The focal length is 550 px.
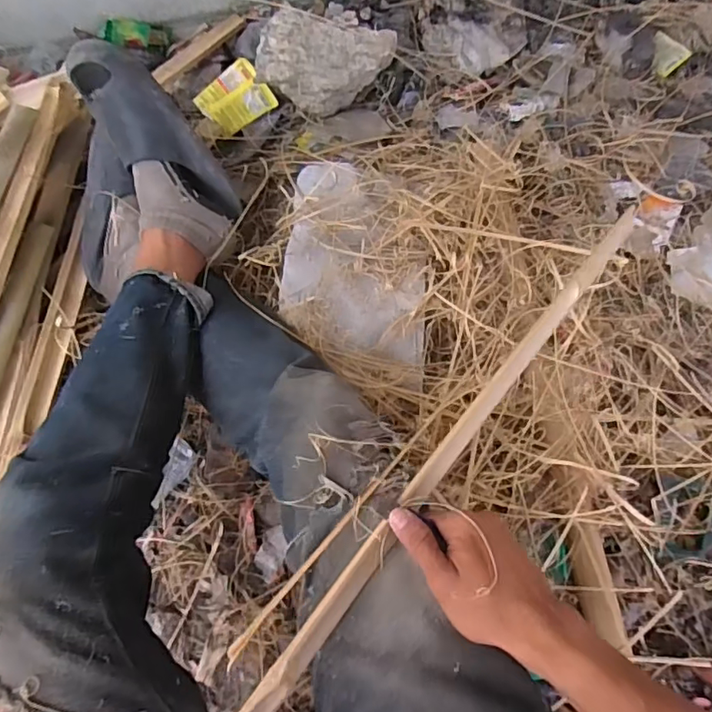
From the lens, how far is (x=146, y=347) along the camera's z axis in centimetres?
59.4

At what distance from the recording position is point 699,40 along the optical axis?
105.5 cm

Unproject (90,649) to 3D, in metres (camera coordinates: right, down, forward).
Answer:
(-0.197, 0.218, 0.408)

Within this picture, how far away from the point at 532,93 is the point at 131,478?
93.1 centimetres

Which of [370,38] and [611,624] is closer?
[611,624]

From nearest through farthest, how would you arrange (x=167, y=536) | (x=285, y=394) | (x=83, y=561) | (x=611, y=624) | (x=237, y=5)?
1. (x=83, y=561)
2. (x=285, y=394)
3. (x=611, y=624)
4. (x=167, y=536)
5. (x=237, y=5)

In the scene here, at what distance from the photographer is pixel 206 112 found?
969 millimetres

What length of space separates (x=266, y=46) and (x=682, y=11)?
0.82m

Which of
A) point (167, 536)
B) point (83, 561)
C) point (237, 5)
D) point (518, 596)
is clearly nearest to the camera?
point (518, 596)

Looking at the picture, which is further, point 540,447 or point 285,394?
point 540,447

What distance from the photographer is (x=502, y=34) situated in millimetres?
1050

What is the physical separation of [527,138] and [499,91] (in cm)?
12.0

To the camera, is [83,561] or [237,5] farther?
[237,5]

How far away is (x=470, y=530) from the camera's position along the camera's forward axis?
16.22 inches

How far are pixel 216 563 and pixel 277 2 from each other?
96.5cm

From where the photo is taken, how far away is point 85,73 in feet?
2.20

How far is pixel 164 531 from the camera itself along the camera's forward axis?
2.257 feet

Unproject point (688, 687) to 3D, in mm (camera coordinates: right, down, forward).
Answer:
(382, 381, 614)

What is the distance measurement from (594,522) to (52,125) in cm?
89.7

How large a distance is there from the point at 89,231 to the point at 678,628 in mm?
946

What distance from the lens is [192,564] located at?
2.221 ft

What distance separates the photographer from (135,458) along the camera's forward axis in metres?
0.53

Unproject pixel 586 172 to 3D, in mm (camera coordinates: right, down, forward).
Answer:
(382, -303, 898)
